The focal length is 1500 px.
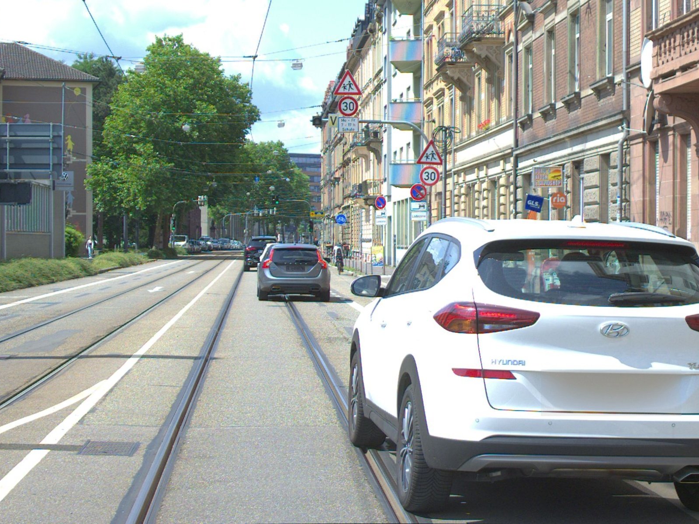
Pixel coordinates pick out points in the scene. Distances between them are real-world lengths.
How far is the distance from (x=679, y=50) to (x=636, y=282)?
1717 centimetres

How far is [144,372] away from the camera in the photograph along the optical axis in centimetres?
1662

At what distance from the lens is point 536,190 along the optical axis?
42.3m

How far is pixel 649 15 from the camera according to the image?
2960cm

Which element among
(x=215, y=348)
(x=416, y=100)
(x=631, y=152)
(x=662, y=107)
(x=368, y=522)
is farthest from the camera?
(x=416, y=100)

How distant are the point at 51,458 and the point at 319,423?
2813 millimetres

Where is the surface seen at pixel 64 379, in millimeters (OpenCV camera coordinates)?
(-2969, 1216, 15654)

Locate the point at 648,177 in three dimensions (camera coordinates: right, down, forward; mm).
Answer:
(5950, -1677, 29646)

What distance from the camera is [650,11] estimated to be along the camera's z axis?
29534 mm

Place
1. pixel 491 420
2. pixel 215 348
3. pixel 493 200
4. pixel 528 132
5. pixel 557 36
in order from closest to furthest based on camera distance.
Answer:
pixel 491 420
pixel 215 348
pixel 557 36
pixel 528 132
pixel 493 200

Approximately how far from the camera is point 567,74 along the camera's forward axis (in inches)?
1521

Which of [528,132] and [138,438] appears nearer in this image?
[138,438]

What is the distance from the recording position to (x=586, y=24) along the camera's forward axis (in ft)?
118

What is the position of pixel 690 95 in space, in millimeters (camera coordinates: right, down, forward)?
(5682, -2766, 24911)

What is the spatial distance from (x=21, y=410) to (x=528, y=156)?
1232 inches

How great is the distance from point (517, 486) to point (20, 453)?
4.17 meters

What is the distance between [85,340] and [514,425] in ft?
49.2

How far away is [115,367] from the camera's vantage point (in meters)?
17.1

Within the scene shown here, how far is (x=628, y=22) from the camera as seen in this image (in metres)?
31.3

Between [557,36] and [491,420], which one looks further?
[557,36]

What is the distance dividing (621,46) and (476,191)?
21253mm

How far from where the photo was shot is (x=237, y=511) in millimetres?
8377
